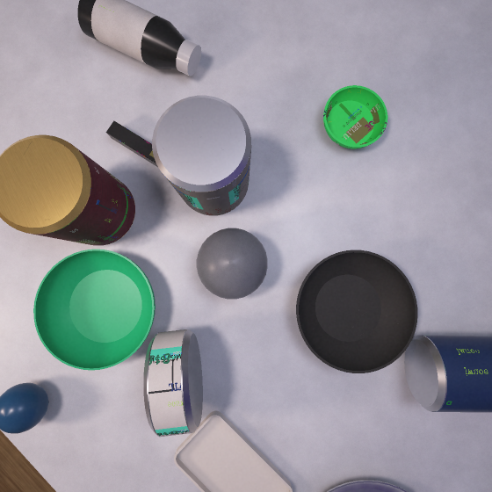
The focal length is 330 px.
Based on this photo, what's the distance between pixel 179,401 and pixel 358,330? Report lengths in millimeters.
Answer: 189
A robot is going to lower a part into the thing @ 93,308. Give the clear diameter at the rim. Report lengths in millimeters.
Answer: 108
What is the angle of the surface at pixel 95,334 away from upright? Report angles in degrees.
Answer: 90
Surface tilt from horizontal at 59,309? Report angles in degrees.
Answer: 40
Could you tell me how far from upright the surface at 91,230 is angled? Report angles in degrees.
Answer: 0
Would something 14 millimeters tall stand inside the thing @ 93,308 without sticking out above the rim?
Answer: Yes
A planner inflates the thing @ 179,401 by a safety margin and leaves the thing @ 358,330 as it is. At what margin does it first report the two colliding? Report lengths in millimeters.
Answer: 97
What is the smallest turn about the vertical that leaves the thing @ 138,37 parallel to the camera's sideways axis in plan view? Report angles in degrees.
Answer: 26
